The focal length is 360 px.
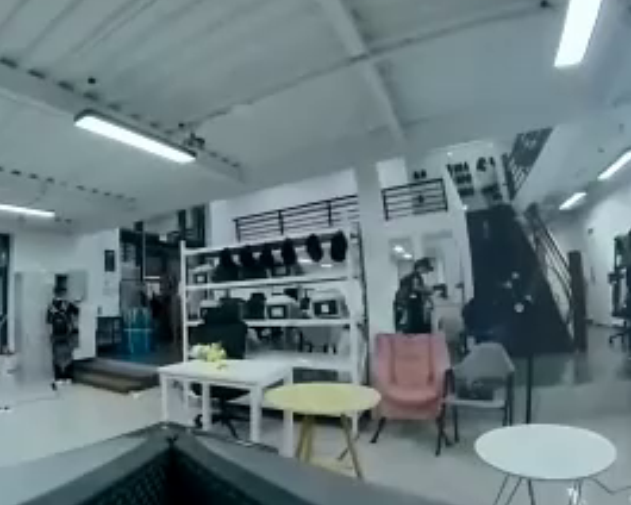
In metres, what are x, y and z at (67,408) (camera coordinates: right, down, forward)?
(-2.673, 1.837, 3.186)

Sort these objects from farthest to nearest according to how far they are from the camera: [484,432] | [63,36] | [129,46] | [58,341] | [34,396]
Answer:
[58,341]
[34,396]
[484,432]
[129,46]
[63,36]

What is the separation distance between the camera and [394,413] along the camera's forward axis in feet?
9.56

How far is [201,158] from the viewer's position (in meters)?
3.63

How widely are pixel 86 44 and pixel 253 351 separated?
10.648 ft

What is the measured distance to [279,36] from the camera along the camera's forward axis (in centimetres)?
217.1

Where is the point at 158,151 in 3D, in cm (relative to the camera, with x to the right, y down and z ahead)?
(-124.0, -85.8, 270.0)

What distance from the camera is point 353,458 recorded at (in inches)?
74.27

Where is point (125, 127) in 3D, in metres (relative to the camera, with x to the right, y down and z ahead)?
(-1.283, -0.917, 2.212)

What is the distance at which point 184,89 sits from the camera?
8.286ft

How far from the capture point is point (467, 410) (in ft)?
11.64

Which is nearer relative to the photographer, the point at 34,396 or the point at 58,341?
the point at 34,396

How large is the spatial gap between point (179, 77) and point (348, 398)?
7.808ft

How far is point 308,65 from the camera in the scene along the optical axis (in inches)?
99.92

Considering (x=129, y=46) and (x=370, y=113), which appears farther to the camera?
(x=370, y=113)

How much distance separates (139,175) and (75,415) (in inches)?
117.22

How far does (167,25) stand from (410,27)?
60.20 inches

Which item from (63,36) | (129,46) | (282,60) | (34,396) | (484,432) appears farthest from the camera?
(34,396)

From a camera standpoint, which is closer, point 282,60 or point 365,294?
point 282,60

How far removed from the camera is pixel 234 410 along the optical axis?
3.36m

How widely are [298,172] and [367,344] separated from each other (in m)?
1.98

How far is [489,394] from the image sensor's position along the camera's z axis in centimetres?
255.0

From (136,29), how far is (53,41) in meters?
0.54
